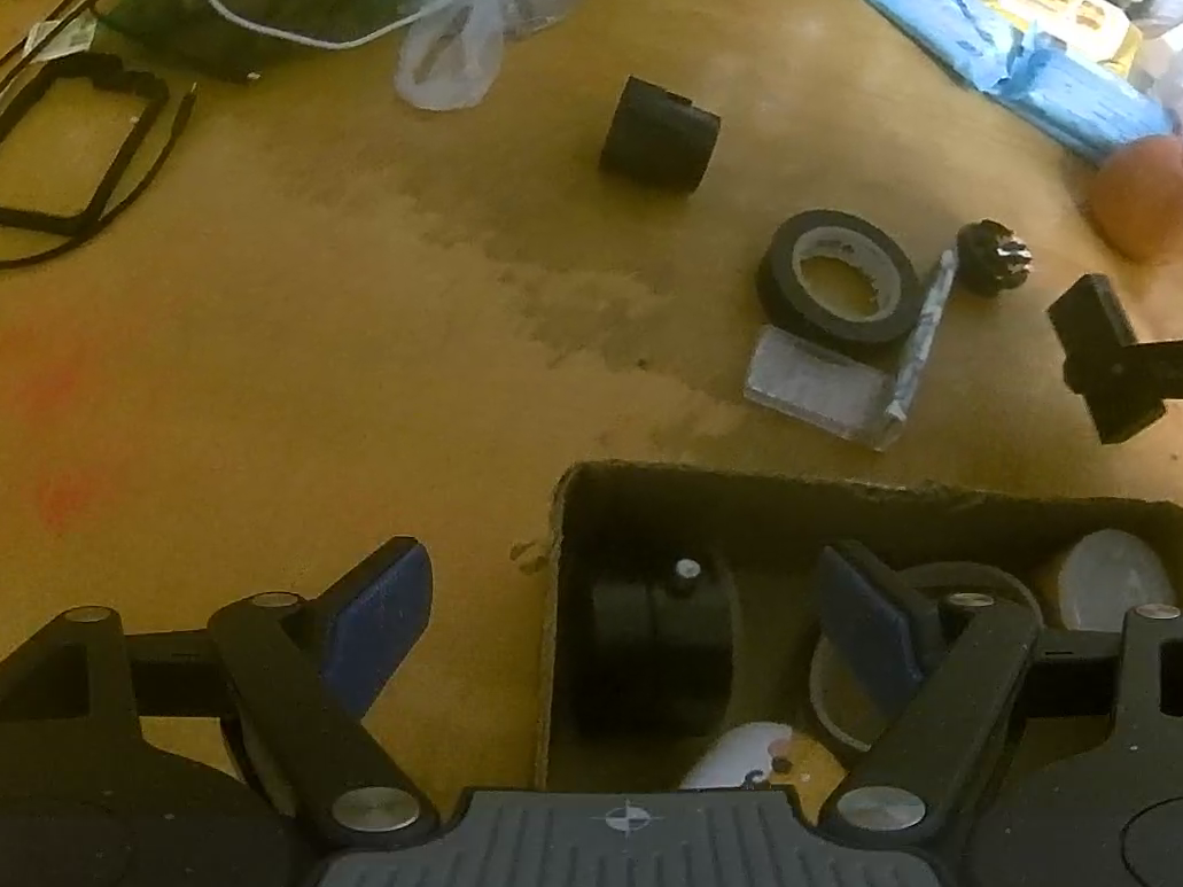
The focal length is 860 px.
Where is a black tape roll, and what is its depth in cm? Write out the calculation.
Position in the image: (815, 235)
Edge pixels: (768, 252), (917, 314)
Span in the image = √((917 − 768)² + (314 − 252)²) = 161 px
Physical span ≈ 7.3 cm
Distance = focal length × physical span / span in the image = 860 × 7.3 / 161 = 39.0 cm
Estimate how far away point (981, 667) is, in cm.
8.3
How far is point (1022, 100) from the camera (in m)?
0.484
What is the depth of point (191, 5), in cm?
36.1
